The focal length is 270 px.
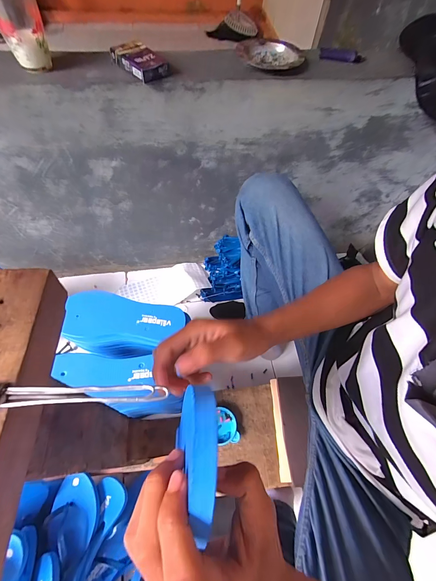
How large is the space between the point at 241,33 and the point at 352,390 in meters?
2.120

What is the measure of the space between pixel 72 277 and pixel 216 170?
54.4 centimetres

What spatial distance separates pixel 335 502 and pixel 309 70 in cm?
67.3

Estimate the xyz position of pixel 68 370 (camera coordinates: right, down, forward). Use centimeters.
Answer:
(-25.6, 13.8, 47.0)

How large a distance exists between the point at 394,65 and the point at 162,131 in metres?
0.431

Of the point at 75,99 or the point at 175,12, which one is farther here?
the point at 175,12

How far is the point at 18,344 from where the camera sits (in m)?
0.189

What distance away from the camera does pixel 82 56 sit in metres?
0.488

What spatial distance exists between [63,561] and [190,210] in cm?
72.0

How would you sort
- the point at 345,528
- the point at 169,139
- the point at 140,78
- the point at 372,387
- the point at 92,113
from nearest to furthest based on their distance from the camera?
the point at 372,387 → the point at 345,528 → the point at 140,78 → the point at 92,113 → the point at 169,139

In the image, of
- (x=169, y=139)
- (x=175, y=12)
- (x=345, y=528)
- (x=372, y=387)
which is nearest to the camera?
(x=372, y=387)

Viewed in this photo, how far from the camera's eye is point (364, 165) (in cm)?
64.6

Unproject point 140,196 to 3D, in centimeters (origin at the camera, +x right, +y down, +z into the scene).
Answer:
(-18.2, -22.0, 64.3)

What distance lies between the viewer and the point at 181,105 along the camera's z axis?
0.487m

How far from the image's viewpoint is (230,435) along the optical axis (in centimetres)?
57.3

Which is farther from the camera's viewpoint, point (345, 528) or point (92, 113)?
point (92, 113)

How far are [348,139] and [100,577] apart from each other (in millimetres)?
979

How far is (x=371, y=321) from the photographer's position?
0.429 meters

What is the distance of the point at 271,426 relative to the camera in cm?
59.1

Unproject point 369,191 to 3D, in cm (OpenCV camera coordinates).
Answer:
(39.4, -25.9, 71.6)

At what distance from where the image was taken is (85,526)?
50.7 centimetres

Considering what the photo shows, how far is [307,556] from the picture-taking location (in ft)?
1.034

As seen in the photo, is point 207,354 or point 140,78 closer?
point 207,354
